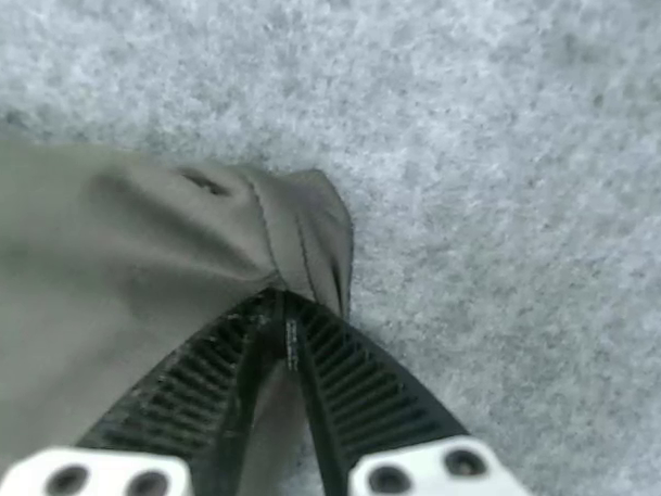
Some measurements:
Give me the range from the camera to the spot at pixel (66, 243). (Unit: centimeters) 11.2
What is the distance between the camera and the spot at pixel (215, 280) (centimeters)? 11.8
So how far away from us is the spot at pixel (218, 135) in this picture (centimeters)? 11.0
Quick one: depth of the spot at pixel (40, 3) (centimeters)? 9.9
